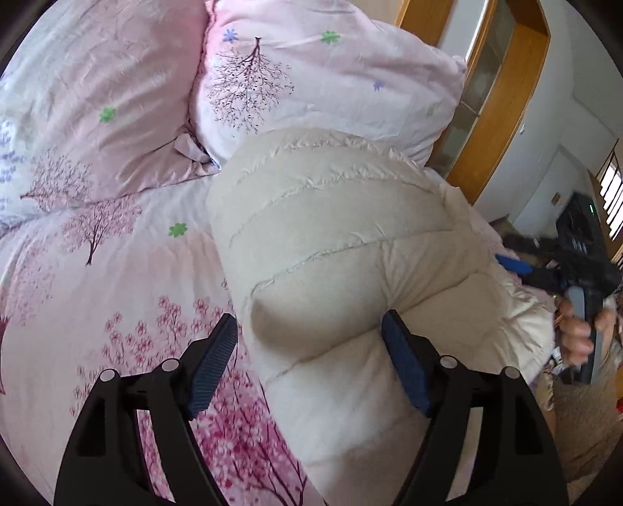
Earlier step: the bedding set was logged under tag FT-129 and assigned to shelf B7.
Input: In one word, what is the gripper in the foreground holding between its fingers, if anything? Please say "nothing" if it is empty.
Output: Nothing
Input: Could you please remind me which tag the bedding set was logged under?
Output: FT-129
Input: The spot at pixel (152, 356) is how far from the camera? Measure in centimetres. Number only.
Output: 13
Input: How far is the pink floral pillow at (327, 78) to the spot at pixel (239, 366)? Measure in centimetres. Number only.
Output: 37
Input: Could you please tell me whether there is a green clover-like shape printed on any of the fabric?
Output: Yes, there is.
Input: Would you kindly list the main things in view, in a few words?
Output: Pillows, cream quilted item, patterned bedding, wooden-framed cabinet, hand holding a black device, gripper fingers
